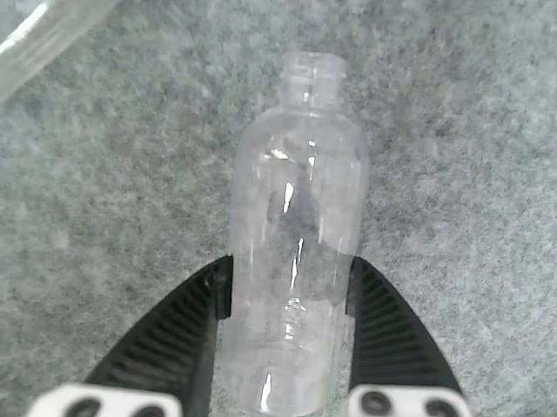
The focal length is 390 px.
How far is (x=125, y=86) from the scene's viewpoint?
123 millimetres

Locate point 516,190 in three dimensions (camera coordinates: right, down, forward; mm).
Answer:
(93, -8, 159)

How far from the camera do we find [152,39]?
0.121 meters

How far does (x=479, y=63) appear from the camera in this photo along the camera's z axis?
0.467 ft

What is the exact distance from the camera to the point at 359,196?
0.143 meters

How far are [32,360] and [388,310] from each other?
12.8cm

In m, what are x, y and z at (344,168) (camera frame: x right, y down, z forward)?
(0.020, -0.014, 0.136)

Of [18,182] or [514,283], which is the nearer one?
[18,182]

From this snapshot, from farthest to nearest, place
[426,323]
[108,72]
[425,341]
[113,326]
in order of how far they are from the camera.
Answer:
[426,323]
[113,326]
[108,72]
[425,341]

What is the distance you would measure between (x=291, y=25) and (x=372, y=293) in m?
0.088

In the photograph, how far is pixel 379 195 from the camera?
14.7 cm

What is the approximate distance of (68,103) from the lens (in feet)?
0.397

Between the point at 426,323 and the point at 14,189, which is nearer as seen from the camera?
the point at 14,189

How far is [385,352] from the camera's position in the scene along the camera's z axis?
3.56 inches

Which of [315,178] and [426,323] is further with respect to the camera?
[426,323]

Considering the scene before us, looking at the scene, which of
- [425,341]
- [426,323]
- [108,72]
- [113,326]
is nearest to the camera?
[425,341]

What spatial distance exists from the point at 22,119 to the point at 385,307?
121 millimetres

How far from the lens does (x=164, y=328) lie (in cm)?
9.5

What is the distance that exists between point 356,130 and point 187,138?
0.058 m

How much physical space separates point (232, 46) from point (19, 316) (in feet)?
0.387

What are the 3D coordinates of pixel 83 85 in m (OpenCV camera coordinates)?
(-0.062, -0.038, 0.121)

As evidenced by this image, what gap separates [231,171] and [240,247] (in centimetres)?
2.7

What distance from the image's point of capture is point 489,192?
0.157 metres
